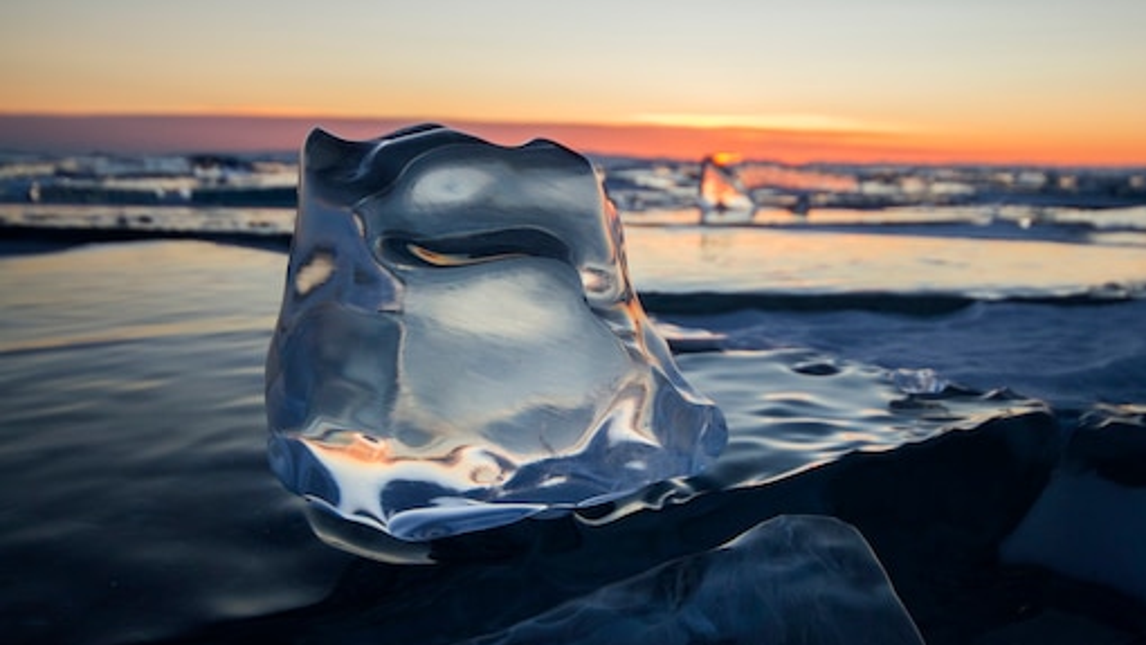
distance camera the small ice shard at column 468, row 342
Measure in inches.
about 20.8 inches
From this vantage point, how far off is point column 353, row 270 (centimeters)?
about 52.6 centimeters
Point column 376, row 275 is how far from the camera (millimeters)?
about 524 millimeters
